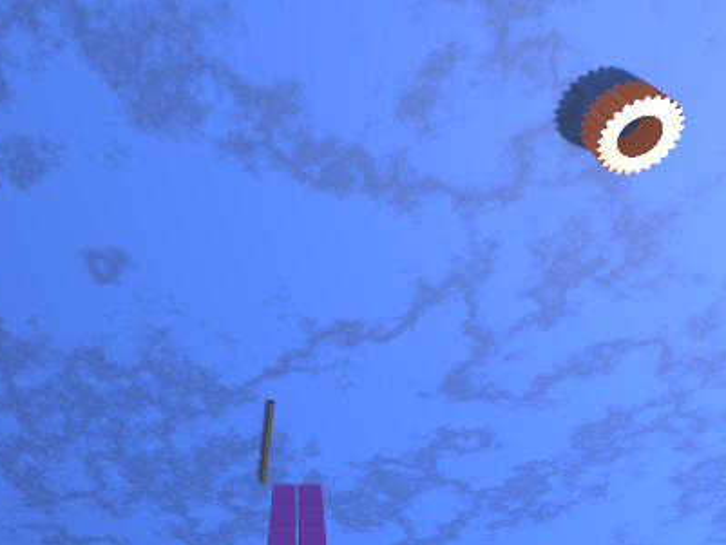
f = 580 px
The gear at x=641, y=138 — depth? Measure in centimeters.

About 21.4cm.

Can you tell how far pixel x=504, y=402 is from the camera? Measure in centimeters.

Around 29.8cm.

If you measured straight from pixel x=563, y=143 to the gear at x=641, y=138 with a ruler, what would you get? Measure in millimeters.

Around 24mm.

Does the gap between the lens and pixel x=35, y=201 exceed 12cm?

yes

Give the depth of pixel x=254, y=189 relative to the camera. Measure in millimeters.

216mm from the camera.

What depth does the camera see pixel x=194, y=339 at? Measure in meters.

Estimated at 0.255m.

